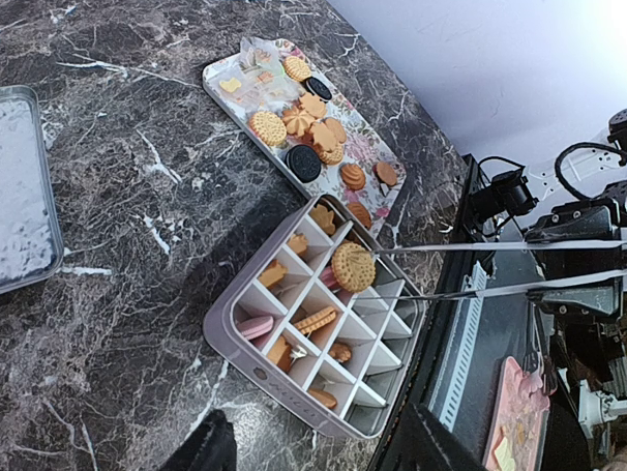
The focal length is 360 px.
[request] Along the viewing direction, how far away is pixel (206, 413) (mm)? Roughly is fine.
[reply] 255 millimetres
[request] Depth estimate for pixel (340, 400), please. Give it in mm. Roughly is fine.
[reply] 287 millimetres
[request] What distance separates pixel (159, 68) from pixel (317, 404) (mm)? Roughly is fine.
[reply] 380 millimetres
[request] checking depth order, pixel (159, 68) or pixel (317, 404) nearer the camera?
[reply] pixel (317, 404)
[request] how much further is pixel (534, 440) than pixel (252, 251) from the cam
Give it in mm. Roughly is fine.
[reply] 204 millimetres
